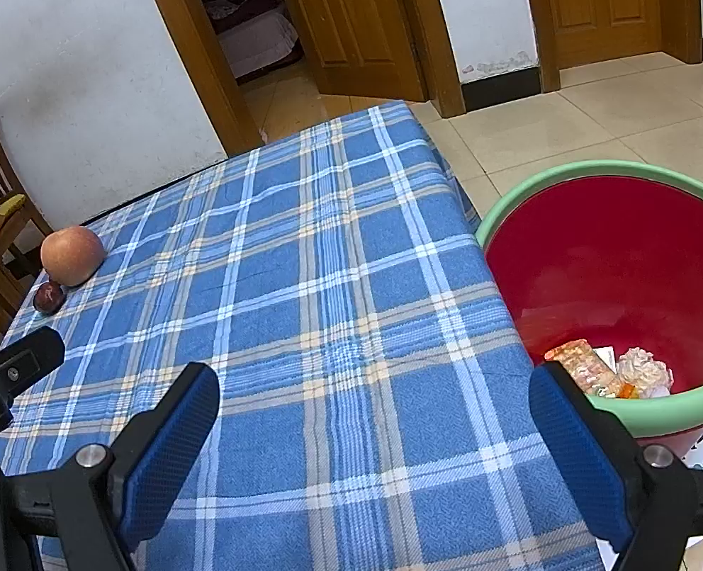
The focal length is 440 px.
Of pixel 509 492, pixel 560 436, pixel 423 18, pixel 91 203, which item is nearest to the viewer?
pixel 560 436

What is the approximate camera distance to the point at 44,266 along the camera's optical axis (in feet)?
1.342

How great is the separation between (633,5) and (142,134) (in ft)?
7.700

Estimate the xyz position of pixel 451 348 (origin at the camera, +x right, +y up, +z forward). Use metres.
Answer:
(0.054, -0.035, 0.231)

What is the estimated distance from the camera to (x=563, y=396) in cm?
9.1

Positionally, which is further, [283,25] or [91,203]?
[283,25]

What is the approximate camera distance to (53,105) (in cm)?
141.2

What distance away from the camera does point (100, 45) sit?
129.5cm

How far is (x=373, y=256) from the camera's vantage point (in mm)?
304

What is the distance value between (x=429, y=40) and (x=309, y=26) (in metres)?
0.898

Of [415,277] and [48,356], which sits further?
[415,277]

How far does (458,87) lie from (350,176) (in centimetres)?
140.6

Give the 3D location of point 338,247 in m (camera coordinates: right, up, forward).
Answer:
(-0.010, 0.028, 0.325)

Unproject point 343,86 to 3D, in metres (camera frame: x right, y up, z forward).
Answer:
(-0.052, 1.064, 2.168)

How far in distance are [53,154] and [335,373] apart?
197.0 cm

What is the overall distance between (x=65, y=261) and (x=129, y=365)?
19.0 cm

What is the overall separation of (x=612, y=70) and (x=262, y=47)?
256.2 cm

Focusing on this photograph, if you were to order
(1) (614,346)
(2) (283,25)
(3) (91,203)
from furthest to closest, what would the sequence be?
(2) (283,25) → (3) (91,203) → (1) (614,346)

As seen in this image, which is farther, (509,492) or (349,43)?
(349,43)

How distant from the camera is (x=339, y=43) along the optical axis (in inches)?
76.00

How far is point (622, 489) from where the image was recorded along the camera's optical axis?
0.205 feet

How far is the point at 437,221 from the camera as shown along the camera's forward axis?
307 mm

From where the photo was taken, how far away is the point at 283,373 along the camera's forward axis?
25.8 cm
